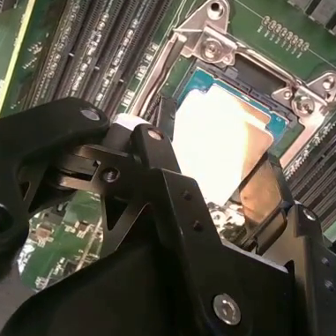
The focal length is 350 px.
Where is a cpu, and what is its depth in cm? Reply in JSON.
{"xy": [210, 145], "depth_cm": 14.4}
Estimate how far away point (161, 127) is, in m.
0.126
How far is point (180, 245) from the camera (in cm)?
7.2
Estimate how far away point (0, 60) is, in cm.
13.5
